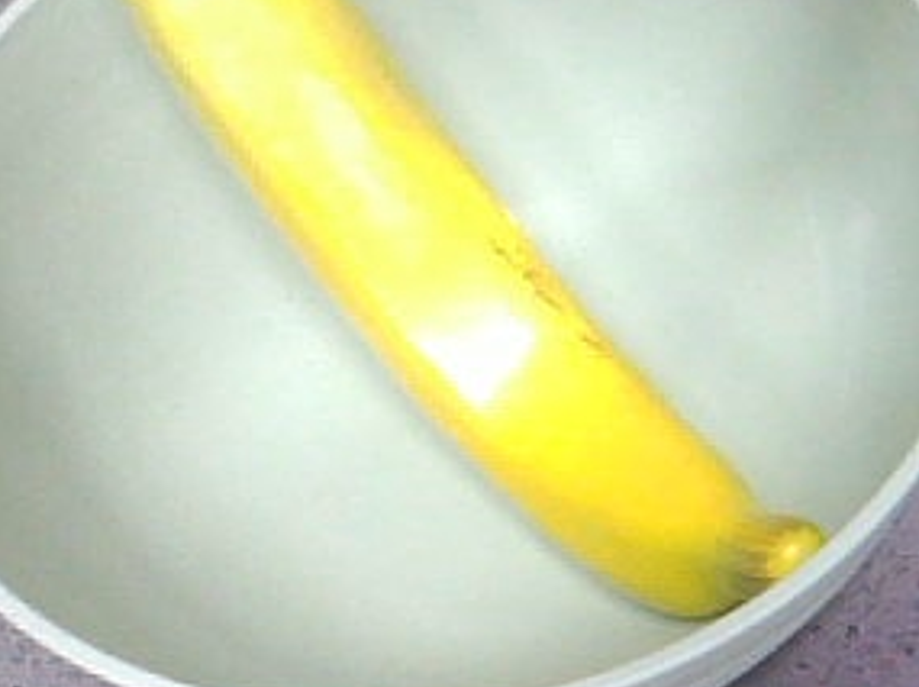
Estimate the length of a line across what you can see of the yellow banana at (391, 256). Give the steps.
True span ≈ 3.8 cm
Opposite edges: (335, 306), (481, 178)
Span in pixels = √((481 − 335)² + (306 − 178)²) = 194 px
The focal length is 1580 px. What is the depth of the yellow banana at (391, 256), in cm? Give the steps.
Depth = focal length × true span / span in pixels = 1580 × 3.8 / 194 = 30.9 cm
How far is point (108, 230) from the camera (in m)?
0.316
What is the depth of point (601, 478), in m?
0.300
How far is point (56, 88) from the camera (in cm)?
30.2
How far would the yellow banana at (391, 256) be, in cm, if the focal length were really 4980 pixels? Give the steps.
Depth = focal length × true span / span in pixels = 4980 × 3.8 / 194 = 97.5 cm
